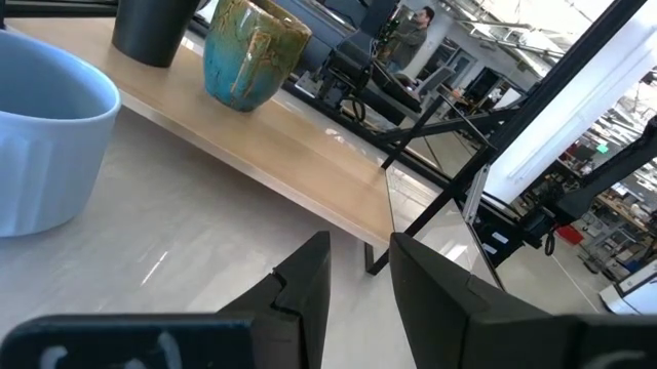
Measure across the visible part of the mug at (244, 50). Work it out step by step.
Physical size: about 9.3 cm
Endpoints: (207, 32), (289, 73)
Size in pixels = sqrt((289 - 207)^2 + (73 - 32)^2) = 92 px
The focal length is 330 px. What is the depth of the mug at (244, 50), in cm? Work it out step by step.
Distance from the camera = focal length * physical size / size in pixels = 330 * 9.3 / 92 = 33.4 cm
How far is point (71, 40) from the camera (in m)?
0.308
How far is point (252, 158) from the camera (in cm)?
32.0
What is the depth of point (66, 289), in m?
0.181
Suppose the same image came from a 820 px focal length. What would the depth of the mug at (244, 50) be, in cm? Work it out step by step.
Distance from the camera = focal length * physical size / size in pixels = 820 * 9.3 / 92 = 82.9 cm
